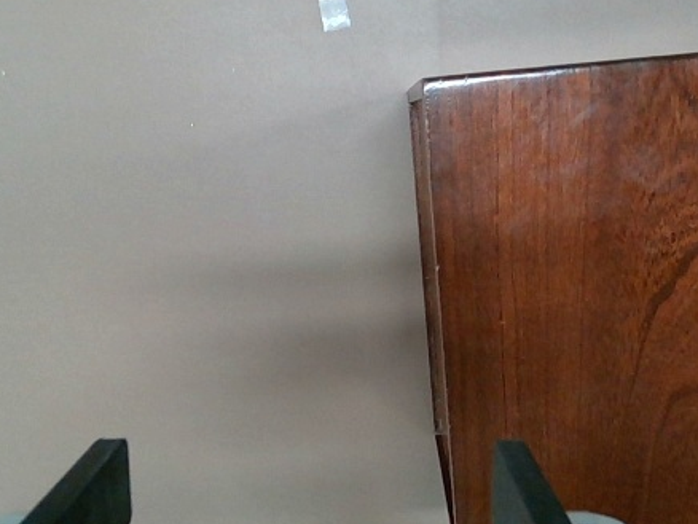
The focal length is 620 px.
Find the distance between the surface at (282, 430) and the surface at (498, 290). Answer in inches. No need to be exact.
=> 13in
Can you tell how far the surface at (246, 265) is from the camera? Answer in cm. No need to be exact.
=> 59cm
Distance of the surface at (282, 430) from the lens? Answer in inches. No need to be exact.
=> 25in
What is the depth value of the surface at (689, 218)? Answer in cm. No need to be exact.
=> 36cm
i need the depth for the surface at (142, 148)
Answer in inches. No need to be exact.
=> 22in
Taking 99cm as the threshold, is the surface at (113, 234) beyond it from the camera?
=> no
